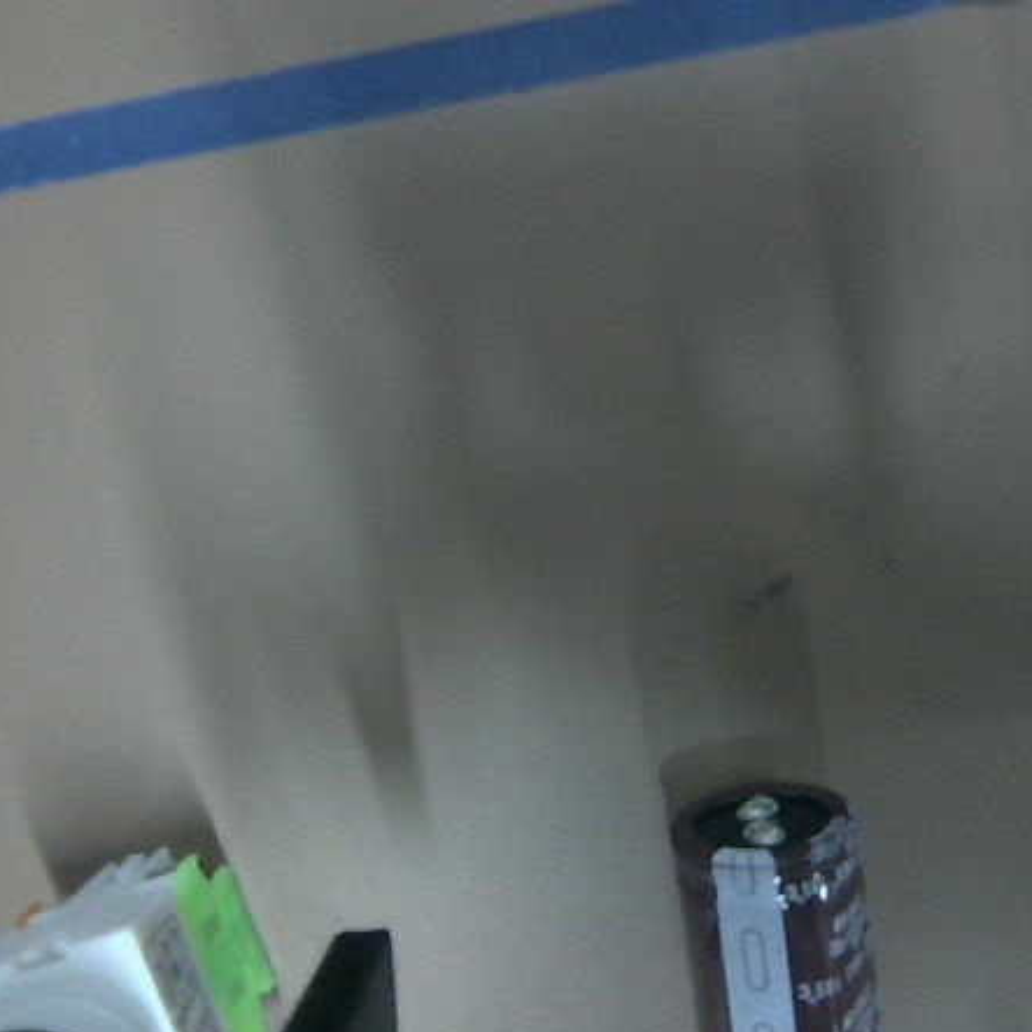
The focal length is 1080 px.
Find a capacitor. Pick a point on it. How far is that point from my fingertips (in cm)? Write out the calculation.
Where the fingertips would meet: pixel (713, 949), depth ≈ 16.0 cm
Capacitor: pixel (767, 856), depth ≈ 15.9 cm
Forward = object depth − fingertip depth = 15.9 − 16.0 = -0.1 cm
Right of the fingertips ≈ 0.8 cm
Down from the fingertips ≈ -1.4 cm
Total distance = √(forward² + right² + down²) = √((-0.1)² + 0.8² + (-1.4)²) = 1.6 cm
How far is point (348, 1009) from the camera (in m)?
0.125
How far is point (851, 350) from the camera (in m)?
0.173
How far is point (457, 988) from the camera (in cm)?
19.2
